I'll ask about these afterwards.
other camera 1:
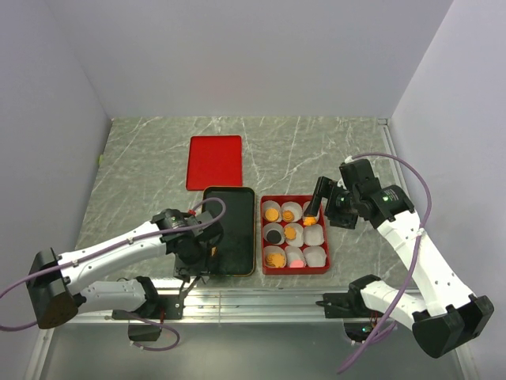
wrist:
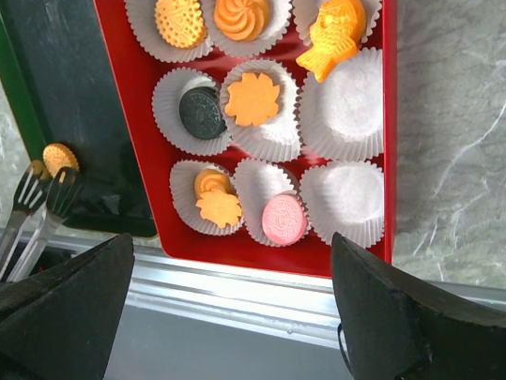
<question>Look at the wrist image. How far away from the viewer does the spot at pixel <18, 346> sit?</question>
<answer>The spot at pixel <18, 346> sits about 0.07 m away.</answer>
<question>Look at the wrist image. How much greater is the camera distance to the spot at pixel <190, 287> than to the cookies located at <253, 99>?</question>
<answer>About 0.15 m.</answer>
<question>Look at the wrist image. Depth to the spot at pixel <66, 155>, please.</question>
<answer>About 0.41 m from the camera.</answer>
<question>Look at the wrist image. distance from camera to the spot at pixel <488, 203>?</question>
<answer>Looks like 0.27 m.</answer>
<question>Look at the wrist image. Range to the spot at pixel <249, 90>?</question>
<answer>It's about 0.29 m away.</answer>
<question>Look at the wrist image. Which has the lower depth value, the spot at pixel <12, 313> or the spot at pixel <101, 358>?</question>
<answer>The spot at pixel <12, 313> is closer.</answer>
